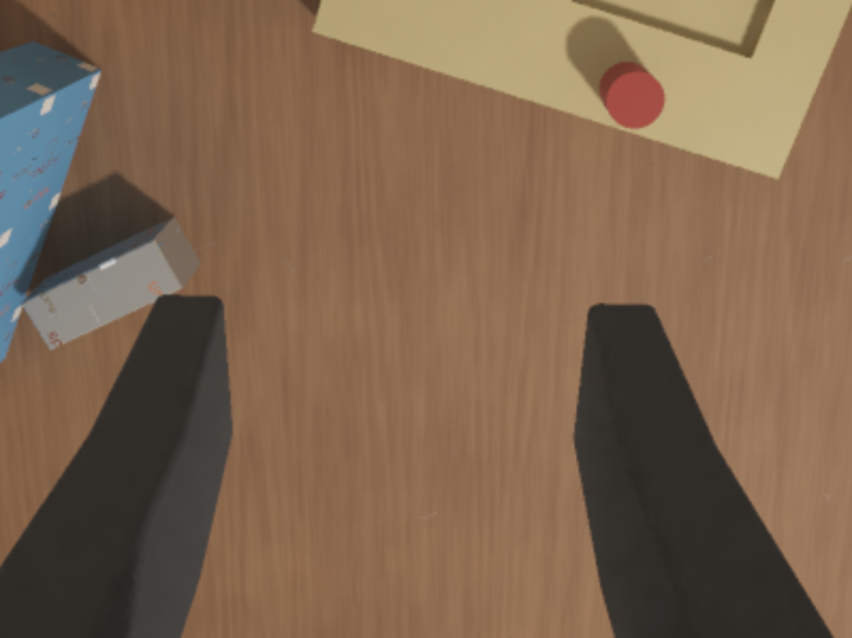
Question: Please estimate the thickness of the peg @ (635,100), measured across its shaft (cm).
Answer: 2.3

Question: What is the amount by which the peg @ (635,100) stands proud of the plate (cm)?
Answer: 2.8

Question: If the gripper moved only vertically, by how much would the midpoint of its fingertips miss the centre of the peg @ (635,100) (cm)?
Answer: 7.6

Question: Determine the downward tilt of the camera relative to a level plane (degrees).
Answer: 69

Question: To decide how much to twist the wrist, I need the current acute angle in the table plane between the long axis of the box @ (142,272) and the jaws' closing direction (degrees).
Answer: 27

